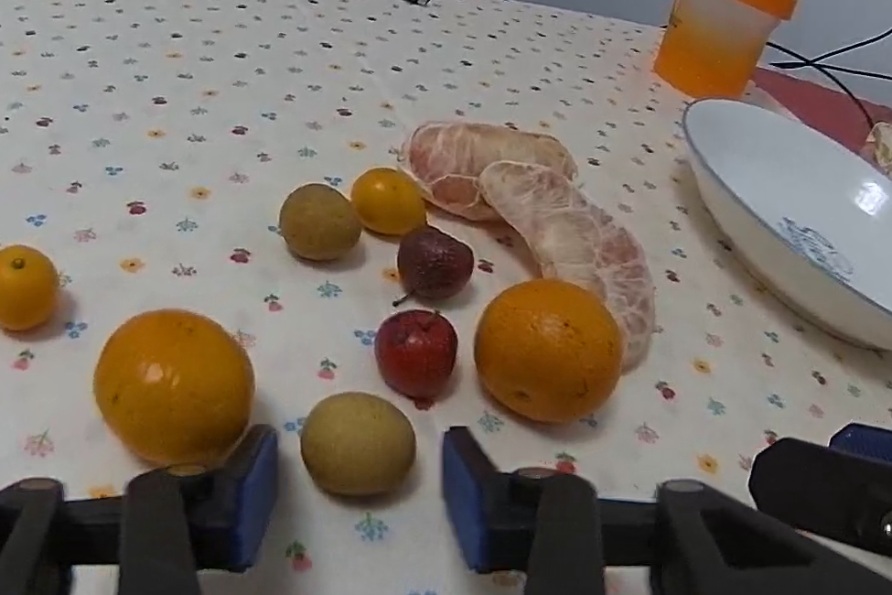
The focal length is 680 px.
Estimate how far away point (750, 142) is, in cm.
35.1
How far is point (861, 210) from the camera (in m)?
0.336
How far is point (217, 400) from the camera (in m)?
0.148
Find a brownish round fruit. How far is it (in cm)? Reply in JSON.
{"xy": [358, 444], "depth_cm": 15.5}
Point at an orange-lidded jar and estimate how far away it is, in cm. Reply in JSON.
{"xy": [719, 32], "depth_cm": 42.7}
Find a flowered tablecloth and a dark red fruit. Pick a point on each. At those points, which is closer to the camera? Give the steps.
Flowered tablecloth: at (5, 110), depth ≈ 27.5 cm
Dark red fruit: at (435, 265), depth ≈ 21.7 cm
Comparison: 21.7 < 27.5
Closer: dark red fruit
